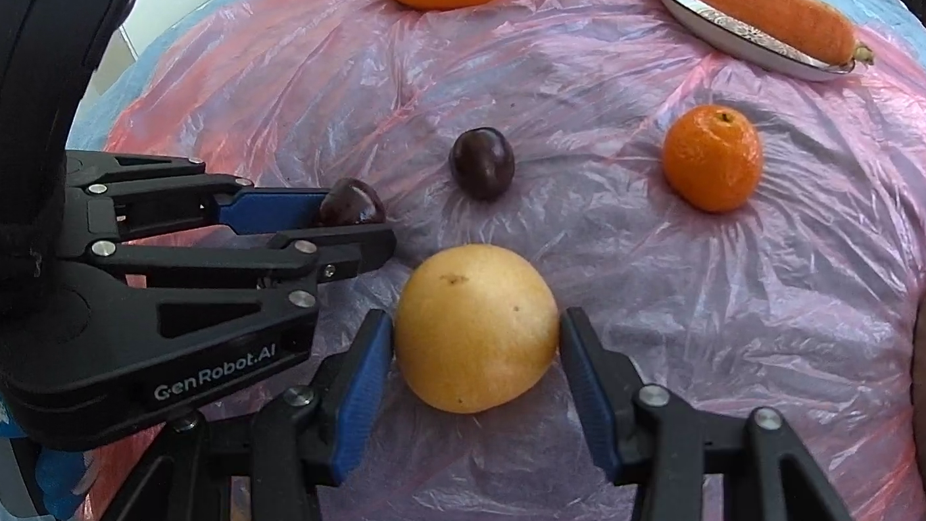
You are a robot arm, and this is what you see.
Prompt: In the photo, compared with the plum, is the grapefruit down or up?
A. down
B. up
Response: A

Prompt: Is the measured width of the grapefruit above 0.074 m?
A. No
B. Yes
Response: A

